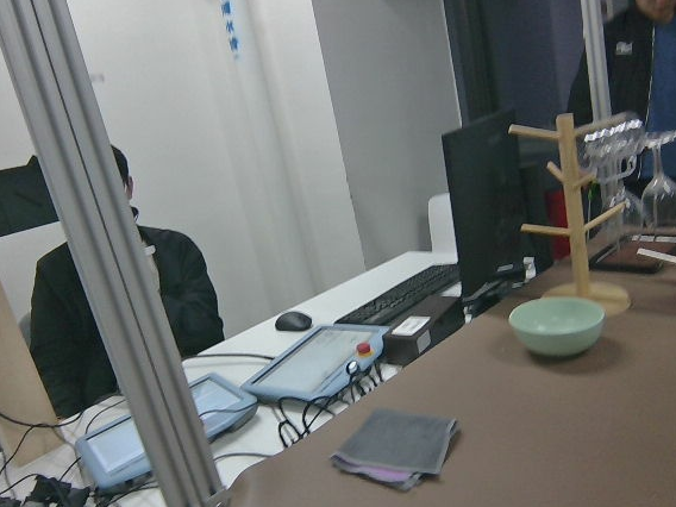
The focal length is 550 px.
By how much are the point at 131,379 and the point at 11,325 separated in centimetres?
62.8

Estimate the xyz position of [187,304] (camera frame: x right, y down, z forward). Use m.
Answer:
(-0.410, 0.138, 1.507)

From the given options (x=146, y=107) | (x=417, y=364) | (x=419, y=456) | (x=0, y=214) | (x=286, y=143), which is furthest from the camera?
(x=286, y=143)

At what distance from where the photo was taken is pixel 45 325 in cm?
139.8

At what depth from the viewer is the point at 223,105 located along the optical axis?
273.1 centimetres

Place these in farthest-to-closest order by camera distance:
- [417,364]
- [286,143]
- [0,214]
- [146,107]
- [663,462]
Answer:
[286,143] → [146,107] → [0,214] → [417,364] → [663,462]

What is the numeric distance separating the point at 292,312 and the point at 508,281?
55.5cm

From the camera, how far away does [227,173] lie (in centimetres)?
278.1

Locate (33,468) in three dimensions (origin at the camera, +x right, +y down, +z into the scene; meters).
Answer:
(-0.575, 0.406, 1.037)

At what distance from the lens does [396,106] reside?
2724mm

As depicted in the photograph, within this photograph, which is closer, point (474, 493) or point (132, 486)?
point (474, 493)

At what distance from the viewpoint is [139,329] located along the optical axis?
570 millimetres

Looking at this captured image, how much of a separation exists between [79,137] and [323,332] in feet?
2.837

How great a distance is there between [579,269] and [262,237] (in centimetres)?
206.3

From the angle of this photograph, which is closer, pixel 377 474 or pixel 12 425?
pixel 377 474

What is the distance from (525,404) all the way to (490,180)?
22.31 inches

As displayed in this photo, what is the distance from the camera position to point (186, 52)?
8.494 feet

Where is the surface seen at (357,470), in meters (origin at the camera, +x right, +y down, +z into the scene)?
(0.023, 0.260, 0.656)

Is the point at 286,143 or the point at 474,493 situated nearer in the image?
the point at 474,493

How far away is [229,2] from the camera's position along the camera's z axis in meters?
2.455

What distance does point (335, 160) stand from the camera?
99.12 inches

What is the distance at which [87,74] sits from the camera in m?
0.527

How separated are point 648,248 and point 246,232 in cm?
205.8
